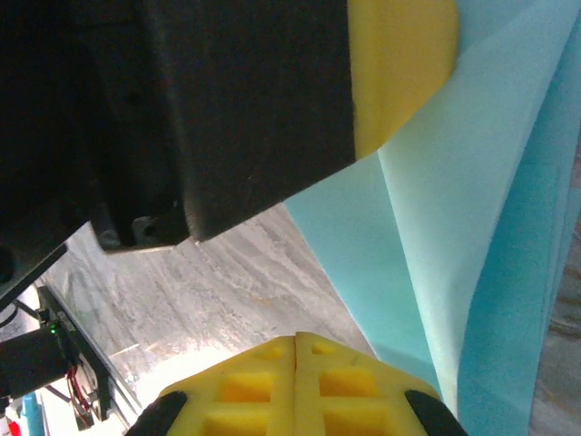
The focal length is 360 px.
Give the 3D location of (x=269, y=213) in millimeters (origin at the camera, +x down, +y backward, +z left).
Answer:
(-2, -139, 9)

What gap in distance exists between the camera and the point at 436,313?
10.2 centimetres

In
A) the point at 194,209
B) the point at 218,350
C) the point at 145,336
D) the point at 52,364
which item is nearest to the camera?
the point at 194,209

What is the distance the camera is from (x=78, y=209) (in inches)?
2.79

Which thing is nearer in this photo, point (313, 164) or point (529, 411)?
point (313, 164)

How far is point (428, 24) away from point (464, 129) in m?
0.029

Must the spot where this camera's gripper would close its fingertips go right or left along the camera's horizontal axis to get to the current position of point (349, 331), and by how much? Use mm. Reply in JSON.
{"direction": "right", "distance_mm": 19}

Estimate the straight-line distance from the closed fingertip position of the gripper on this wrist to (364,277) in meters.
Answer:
0.035

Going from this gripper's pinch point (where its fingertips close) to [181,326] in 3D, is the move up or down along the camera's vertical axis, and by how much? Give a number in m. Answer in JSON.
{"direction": "down", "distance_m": 0.030}

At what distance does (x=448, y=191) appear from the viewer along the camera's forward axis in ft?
0.303

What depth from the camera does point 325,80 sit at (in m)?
0.057

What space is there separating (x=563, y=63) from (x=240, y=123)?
0.220 ft

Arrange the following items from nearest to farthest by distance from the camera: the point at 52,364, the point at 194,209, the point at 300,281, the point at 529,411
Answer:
the point at 194,209, the point at 529,411, the point at 300,281, the point at 52,364

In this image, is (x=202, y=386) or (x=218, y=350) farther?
(x=218, y=350)

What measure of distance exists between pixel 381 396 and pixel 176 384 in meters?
0.038

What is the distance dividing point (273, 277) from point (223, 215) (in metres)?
0.087

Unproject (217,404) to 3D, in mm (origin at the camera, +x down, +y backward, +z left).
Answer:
(32, -60, 13)

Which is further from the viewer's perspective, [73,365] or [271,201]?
[73,365]

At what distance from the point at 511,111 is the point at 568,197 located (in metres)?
0.022

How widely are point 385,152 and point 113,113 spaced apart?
71mm

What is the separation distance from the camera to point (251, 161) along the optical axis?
6.0 centimetres

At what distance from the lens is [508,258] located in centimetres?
8.5

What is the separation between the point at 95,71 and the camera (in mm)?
59

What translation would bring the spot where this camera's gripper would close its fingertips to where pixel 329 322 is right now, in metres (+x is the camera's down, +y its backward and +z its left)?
(0.002, -0.036, -0.013)

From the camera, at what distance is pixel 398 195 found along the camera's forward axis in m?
0.102

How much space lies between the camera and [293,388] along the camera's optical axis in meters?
0.064

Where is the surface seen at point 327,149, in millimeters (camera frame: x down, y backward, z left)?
(-12, -62, -6)
